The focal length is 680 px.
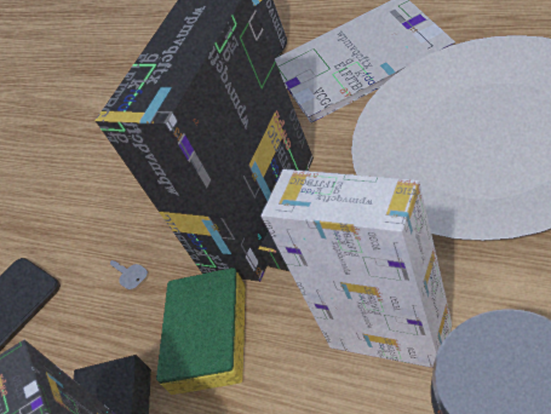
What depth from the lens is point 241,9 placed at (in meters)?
0.556

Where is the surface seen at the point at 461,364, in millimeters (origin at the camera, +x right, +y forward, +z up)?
(99, 354, -84)

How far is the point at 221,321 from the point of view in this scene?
0.573 meters

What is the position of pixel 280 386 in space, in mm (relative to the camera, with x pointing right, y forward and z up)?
(4, 548, -146)

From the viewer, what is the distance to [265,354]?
0.572 m

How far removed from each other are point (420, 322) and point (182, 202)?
0.216 metres

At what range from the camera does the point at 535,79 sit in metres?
0.670

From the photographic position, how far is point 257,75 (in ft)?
1.927

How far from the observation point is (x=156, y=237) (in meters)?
0.703

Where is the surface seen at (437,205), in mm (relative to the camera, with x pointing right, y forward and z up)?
(145, 603, 2)

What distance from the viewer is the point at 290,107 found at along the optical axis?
2.123 ft

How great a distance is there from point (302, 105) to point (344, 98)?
47 mm

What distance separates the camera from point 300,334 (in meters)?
0.573

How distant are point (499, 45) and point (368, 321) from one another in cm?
36.8

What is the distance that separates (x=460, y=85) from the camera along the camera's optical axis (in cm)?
69.9
